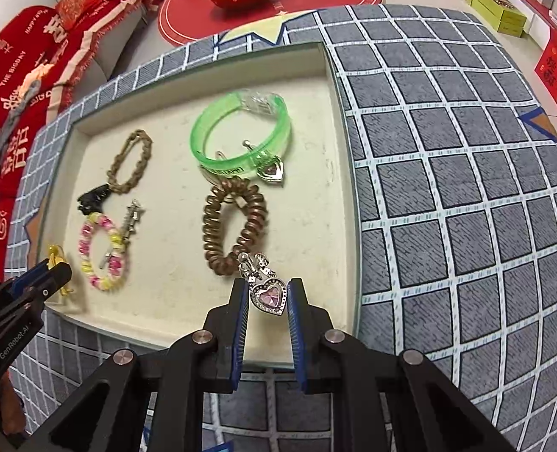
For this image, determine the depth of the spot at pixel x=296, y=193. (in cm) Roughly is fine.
16

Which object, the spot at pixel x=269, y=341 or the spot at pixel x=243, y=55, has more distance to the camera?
spot at pixel x=243, y=55

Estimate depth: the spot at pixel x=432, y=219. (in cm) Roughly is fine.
14

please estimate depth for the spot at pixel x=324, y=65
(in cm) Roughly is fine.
17

